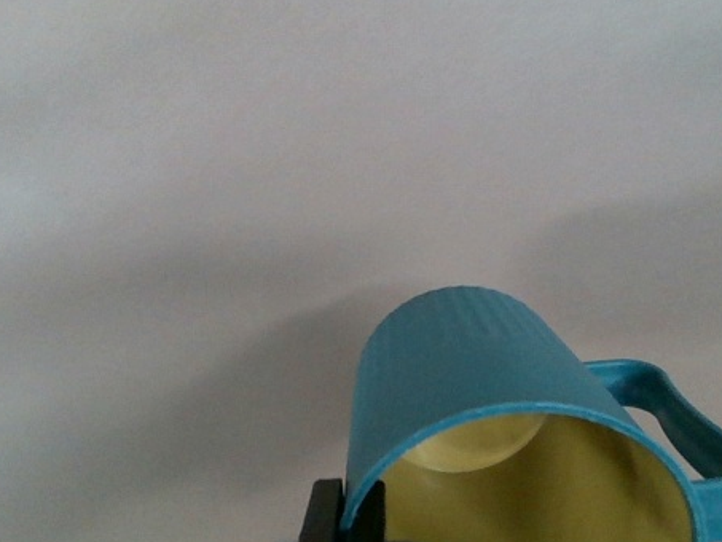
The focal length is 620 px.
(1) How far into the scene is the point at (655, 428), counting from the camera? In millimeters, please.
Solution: I'd say 232 millimeters.
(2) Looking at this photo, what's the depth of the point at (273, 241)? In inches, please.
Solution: The point at (273, 241) sits about 13.9 inches away.
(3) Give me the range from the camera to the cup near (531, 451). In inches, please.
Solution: Depth: 8.6 inches.
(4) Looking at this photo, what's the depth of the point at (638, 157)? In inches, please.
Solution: It's roughly 12.8 inches from the lens.
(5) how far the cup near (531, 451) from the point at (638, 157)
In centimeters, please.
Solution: Approximately 18.8 centimeters.
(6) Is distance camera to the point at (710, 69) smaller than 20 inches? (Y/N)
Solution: Y
